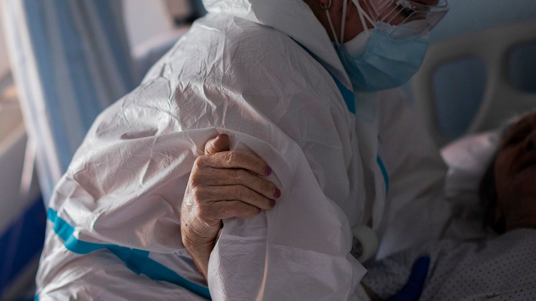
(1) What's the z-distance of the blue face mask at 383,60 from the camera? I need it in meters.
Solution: 1.094 meters.
